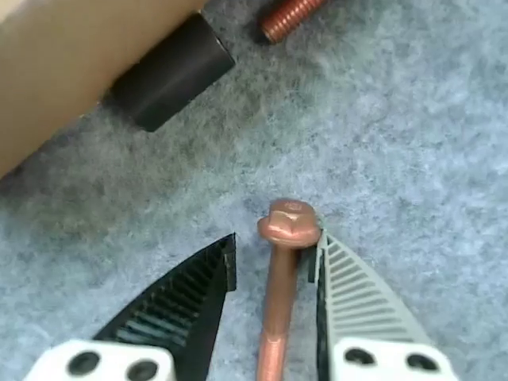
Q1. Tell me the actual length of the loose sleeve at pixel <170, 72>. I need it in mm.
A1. Best guess, 34 mm.

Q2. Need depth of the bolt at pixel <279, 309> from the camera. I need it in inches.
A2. The depth is 4.9 in.

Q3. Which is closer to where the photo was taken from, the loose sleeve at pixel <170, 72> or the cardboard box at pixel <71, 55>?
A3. The cardboard box is closest.

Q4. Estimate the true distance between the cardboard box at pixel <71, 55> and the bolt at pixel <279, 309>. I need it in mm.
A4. I'd say 97 mm.

